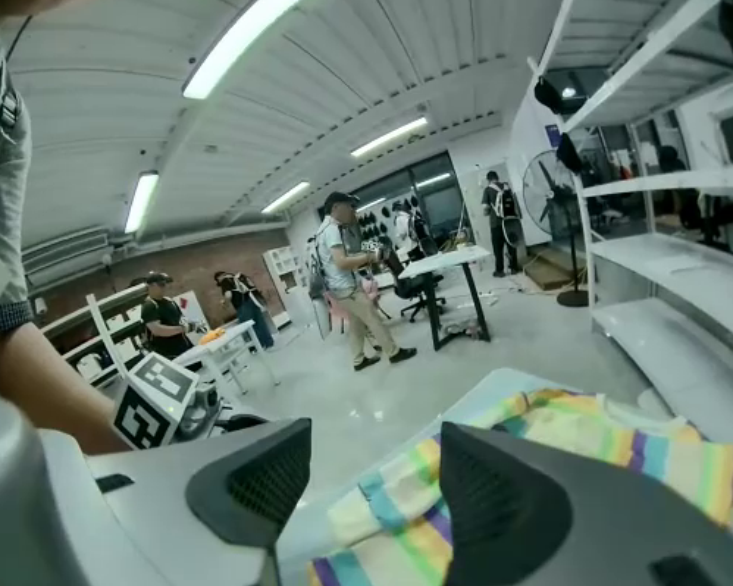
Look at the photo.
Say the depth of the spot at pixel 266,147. 2.68 m.
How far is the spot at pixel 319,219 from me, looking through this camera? 5.47 m.
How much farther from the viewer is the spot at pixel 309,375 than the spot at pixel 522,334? 0.73 m.
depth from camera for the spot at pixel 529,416 0.29 m.
